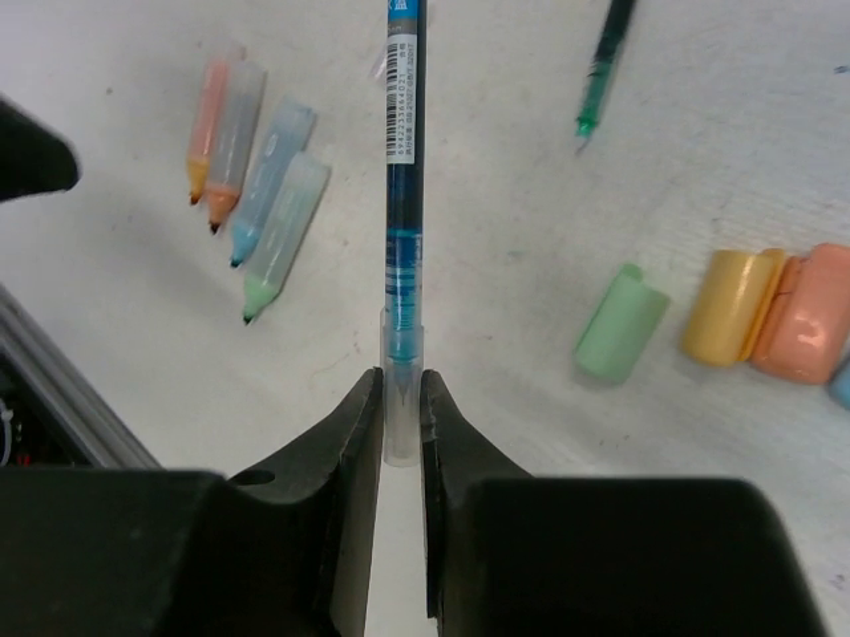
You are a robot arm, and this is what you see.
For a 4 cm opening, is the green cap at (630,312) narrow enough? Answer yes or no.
yes
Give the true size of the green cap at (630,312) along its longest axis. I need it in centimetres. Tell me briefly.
Roughly 3.8 cm.
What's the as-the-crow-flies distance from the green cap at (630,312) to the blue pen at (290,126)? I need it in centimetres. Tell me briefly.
About 20.6 cm apart.
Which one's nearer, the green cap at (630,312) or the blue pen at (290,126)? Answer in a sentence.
The green cap is nearer.
